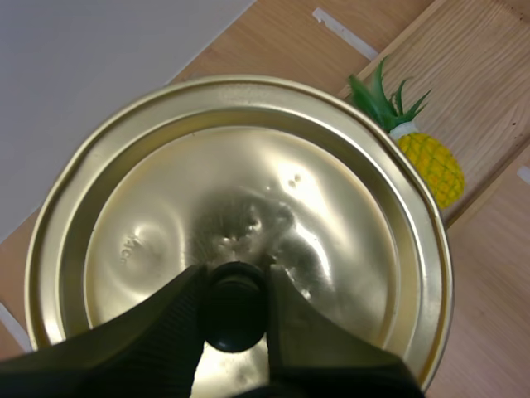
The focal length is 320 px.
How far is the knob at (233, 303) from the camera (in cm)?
11.4
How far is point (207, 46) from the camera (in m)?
0.348
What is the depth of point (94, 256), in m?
0.141
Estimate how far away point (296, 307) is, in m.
0.086
